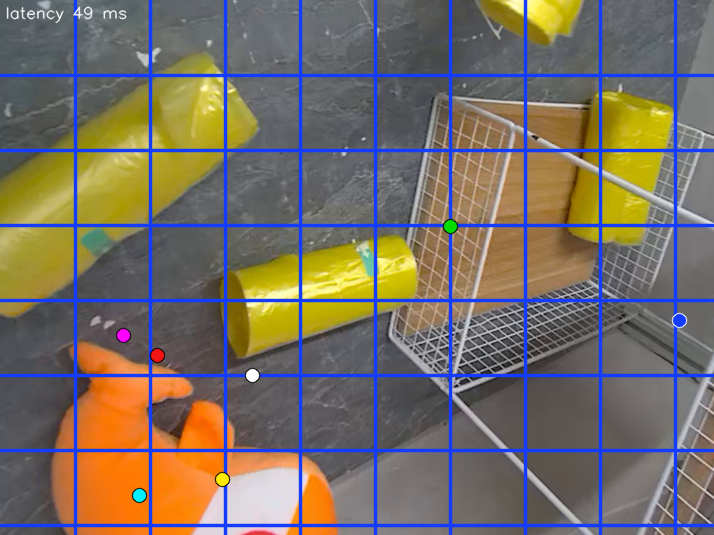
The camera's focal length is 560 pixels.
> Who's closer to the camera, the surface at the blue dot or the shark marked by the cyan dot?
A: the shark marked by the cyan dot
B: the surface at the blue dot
A
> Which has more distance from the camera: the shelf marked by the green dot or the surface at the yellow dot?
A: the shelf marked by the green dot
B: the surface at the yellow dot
A
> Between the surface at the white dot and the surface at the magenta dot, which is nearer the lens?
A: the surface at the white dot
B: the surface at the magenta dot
B
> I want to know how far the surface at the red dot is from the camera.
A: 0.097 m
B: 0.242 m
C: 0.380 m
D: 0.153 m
C
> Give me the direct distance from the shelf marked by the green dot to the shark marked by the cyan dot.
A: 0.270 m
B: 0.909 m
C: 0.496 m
A
